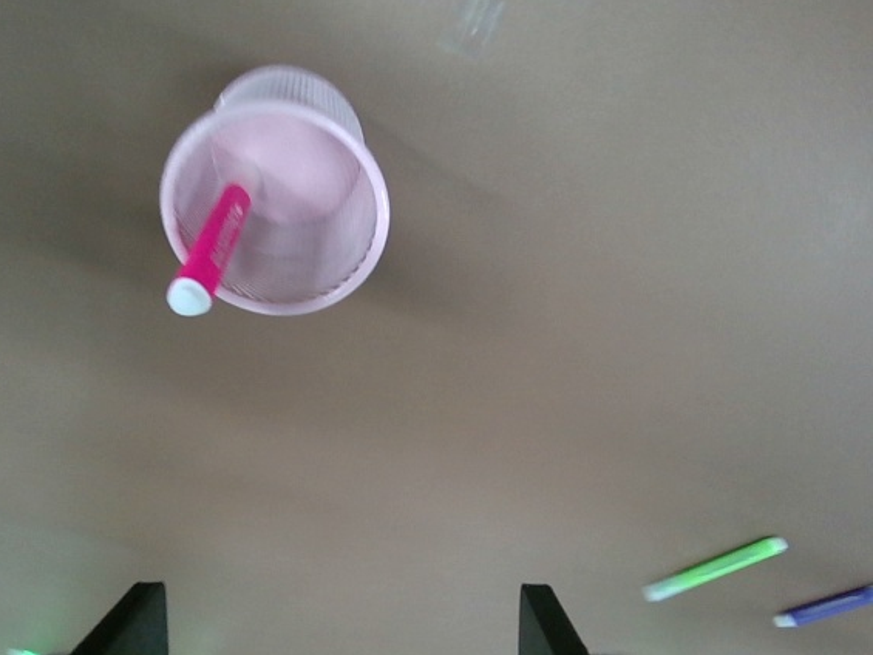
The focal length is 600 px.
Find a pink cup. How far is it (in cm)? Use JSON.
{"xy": [309, 181], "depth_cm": 31.3}
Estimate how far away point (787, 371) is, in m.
0.438
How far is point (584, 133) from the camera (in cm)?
31.9
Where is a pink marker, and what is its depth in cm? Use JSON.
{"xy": [209, 251], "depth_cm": 24.0}
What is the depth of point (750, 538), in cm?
56.1
